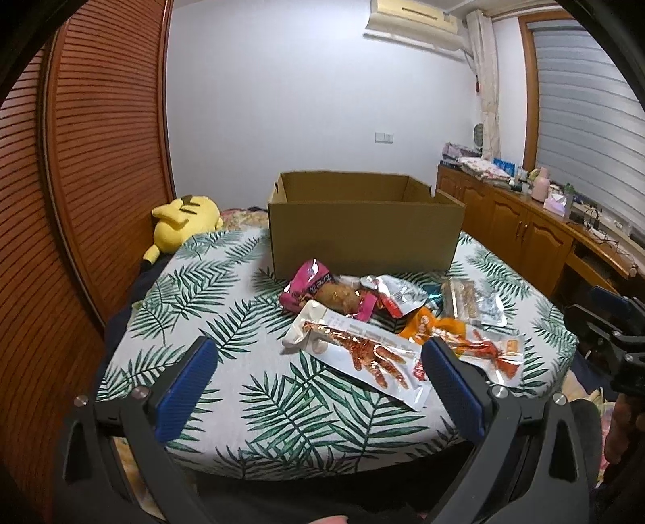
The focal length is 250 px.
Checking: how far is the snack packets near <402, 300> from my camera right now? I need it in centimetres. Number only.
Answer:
29.3
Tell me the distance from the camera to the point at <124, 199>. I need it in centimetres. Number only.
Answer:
67.3
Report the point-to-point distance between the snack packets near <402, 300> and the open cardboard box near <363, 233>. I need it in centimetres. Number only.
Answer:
11.3
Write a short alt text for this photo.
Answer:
Packaged snacks lie in front of an open box on a leaf-patterned cloth in a room with wooden cabinets.
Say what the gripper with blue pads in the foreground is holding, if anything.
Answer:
The gripper is open and isn't holding anything.
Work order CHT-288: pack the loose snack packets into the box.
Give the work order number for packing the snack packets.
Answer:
The work order number is CHT-288.
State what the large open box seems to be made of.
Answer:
Brown cardboard
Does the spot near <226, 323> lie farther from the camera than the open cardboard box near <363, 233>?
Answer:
Nope
